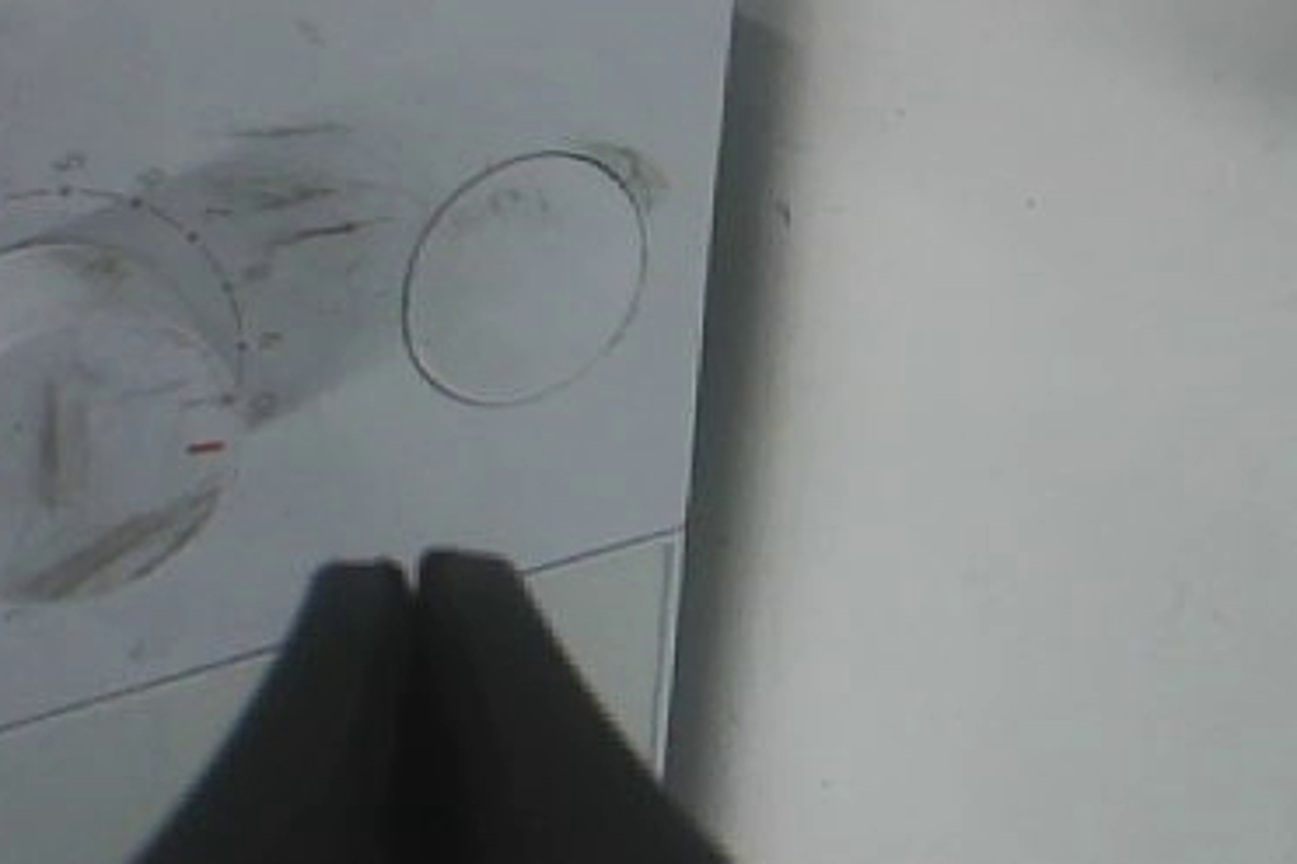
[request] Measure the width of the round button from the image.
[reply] roughly 0.036 metres
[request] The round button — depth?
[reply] roughly 0.228 metres
